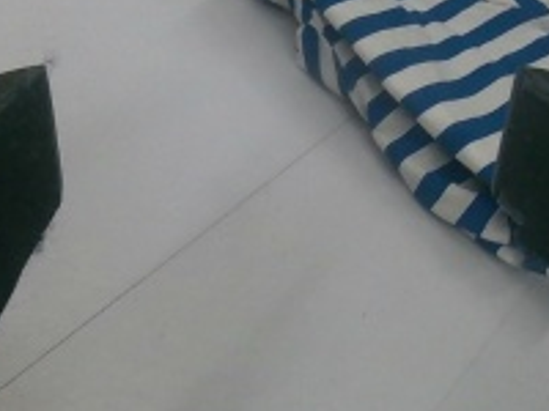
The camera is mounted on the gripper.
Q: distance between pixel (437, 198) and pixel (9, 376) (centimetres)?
My estimate is 15.3 centimetres.

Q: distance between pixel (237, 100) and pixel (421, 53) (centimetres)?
My estimate is 7.5 centimetres.

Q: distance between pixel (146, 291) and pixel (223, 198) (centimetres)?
My estimate is 4.5 centimetres.

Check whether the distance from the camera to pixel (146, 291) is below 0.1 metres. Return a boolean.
false

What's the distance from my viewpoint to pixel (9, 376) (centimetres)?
Its depth is about 17.4 centimetres.

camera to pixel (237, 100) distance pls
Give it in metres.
It's 0.245 metres away.

